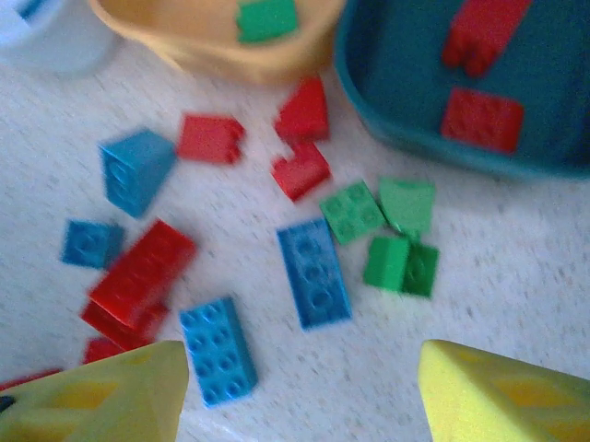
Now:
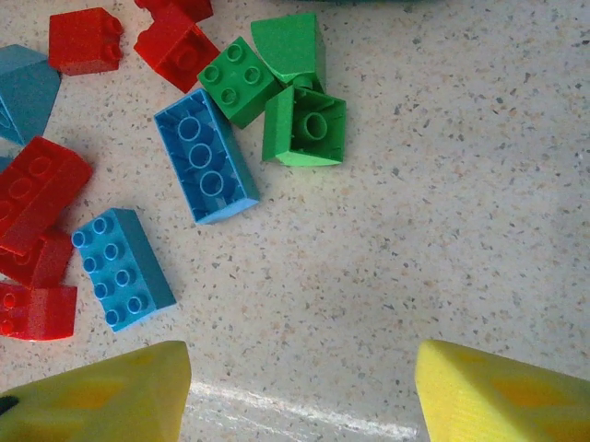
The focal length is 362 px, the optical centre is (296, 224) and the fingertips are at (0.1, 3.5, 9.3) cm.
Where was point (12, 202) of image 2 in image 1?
[135, 280]
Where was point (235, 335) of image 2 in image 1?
[310, 423]
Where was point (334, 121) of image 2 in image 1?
[429, 264]
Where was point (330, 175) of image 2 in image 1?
[414, 303]
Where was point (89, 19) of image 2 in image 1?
[221, 125]
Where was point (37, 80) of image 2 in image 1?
[161, 165]
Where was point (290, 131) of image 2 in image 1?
[400, 275]
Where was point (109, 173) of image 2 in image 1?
[210, 256]
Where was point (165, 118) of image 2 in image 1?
[285, 233]
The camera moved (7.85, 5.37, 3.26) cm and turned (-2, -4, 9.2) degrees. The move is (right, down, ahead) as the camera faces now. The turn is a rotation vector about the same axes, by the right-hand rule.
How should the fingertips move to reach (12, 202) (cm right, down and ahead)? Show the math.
In image 1: (135, 280)
Lens distortion: small
With the camera's turn undone = (135, 280) rotated by (2, 4, -9.2) degrees = (175, 288)
Disparity in x = 175 − 12 = 163 px
Pixels from centre = 175 − 296 = -121 px
Depth = (focal length × move right − pixels from centre × move ahead) ÷ disparity = (362 × 7.85 − (-121) × 3.26) ÷ 163 = (2841.7 − (-394.46)) ÷ 163 = 3236.16 ÷ 163 = 19.9 cm
Right of the camera ≈ -15.9 cm
Down from the camera ≈ -1.3 cm
From the fingertips = (right, down, depth) − fingertips = (-15.9, -1.3, 19.9) − (0.1, 3.5, 9.3) = (-16.0, -4.8, 10.6) cm
Would the fingertips close on that exact spot? no
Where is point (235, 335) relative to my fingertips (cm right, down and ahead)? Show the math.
In image 1: (310, 423)
Lens distortion: small
With the camera's turn undone = (310, 423) rotated by (2, 4, -9.2) degrees = (365, 402)
Disparity in x = 365 − 235 = 130 px
Pixels from centre = 365 − 296 = 69 px
Depth = (focal length × move right − pixels from centre × move ahead) ÷ disparity = (362 × 7.85 − 69 × 3.26) ÷ 130 = (2841.7 − 224.94) ÷ 130 = 2616.76 ÷ 130 = 20.1 cm
Right of the camera = (x − centre x) × depth ÷ focal length = (235 − 296) × 20.1 ÷ 362 = -3.4 cm
Down from the camera = (y − centre y) × depth ÷ focal length = (335 − 224) × 20.1 ÷ 362 = 6.2 cm
From the fingertips = (right, down, depth) − fingertips = (-3.4, 6.2, 20.1) − (0.1, 3.5, 9.3) = (-3.5, 2.7, 10.8) cm
Would the fingertips close on that exact spot? no
